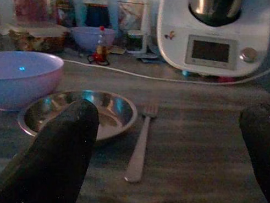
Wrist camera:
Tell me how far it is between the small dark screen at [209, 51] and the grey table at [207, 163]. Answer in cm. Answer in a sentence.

The actual distance between the small dark screen at [209, 51] and the grey table at [207, 163] is close to 36 centimeters.

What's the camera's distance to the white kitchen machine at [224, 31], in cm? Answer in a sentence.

Looking through the camera, the white kitchen machine at [224, 31] is about 56 centimeters away.

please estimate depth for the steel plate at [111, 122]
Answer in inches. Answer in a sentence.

Along the camera's viewing axis, the steel plate at [111, 122] is 12 inches out.

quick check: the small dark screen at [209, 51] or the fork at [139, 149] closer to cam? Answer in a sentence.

Of the fork at [139, 149] and the small dark screen at [209, 51], the one nearer the lens is the fork.

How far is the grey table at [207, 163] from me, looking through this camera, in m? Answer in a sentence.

The grey table at [207, 163] sits 0.24 meters from the camera.

